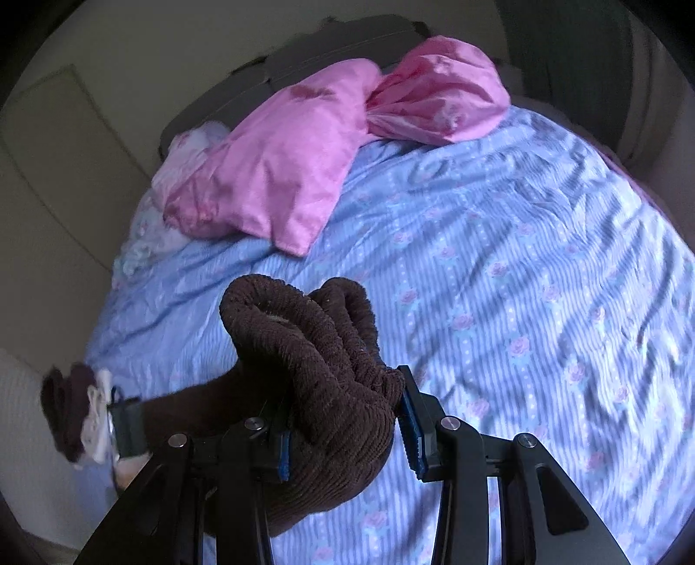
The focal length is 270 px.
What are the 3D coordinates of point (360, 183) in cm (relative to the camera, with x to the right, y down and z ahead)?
(1.5, -18.2, 39.9)

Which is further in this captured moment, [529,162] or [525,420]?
[529,162]

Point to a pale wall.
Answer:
(52, 173)

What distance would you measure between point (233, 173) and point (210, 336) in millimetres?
272

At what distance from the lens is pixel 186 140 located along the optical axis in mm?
783

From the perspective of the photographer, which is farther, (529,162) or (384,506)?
(529,162)

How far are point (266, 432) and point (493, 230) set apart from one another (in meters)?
0.31

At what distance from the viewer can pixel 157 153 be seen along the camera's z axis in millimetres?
1488

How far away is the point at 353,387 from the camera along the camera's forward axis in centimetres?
9.4

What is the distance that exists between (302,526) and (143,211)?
45.89 inches

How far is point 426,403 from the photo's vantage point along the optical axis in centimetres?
9.0

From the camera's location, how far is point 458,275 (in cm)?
26.9

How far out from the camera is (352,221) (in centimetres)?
37.1

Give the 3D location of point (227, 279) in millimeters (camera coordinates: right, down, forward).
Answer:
(-204, -31, 410)

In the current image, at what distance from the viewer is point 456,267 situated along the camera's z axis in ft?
0.90

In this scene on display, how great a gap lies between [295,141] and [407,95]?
0.24 m

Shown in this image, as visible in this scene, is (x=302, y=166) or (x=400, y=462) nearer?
(x=400, y=462)

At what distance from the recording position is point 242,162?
39.0 cm
